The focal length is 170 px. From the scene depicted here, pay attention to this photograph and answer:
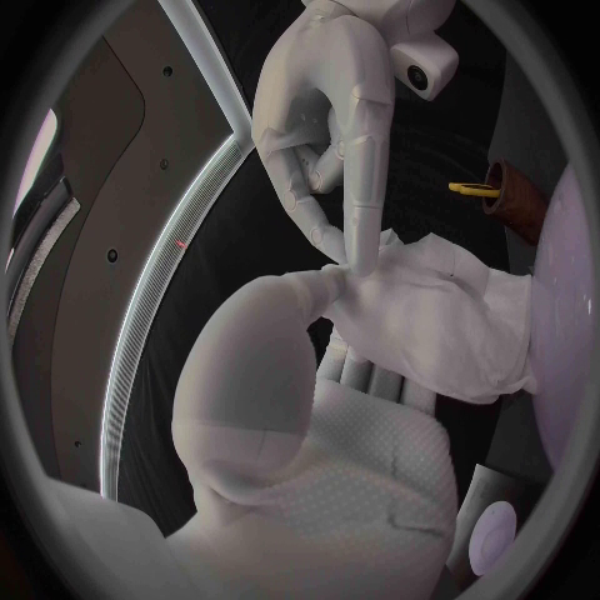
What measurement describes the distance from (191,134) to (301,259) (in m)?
1.131

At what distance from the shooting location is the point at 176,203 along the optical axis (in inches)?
37.66

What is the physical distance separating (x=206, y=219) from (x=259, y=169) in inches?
19.17

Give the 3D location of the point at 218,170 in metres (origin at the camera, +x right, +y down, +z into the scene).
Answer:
(-0.643, -0.807, 1.072)

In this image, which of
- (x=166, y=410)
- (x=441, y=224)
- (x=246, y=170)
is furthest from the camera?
(x=246, y=170)

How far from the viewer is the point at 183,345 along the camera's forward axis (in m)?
0.856

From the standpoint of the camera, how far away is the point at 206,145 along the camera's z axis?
3.121 ft

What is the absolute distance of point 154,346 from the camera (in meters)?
0.950

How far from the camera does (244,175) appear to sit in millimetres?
1095

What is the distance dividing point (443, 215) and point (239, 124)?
1.483 m

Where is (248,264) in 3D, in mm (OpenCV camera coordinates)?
(-273, -151, 836)

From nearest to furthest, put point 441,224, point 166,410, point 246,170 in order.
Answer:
point 441,224 → point 166,410 → point 246,170

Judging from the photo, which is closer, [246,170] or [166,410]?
[166,410]

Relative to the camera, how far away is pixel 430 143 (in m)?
0.604

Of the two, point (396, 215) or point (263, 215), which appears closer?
point (396, 215)

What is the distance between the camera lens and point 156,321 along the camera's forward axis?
1009mm

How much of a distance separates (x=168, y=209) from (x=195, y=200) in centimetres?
21.3

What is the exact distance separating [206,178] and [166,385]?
3.928 ft

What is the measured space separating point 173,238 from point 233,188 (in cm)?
53.5

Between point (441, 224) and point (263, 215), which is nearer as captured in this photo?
point (441, 224)

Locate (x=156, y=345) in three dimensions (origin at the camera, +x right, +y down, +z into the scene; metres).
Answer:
(-1.042, 0.257, 0.944)

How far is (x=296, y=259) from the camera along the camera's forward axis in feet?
2.432

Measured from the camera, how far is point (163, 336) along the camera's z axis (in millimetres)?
944
